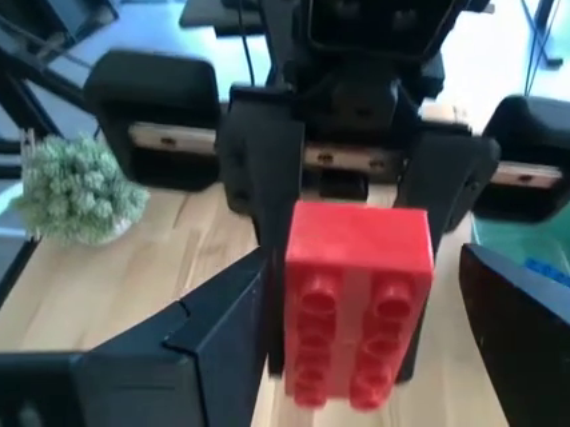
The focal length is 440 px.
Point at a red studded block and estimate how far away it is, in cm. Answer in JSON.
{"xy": [358, 252], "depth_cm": 8.9}
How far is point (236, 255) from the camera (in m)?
0.566
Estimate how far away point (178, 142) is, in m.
0.162
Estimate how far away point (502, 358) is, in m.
0.085
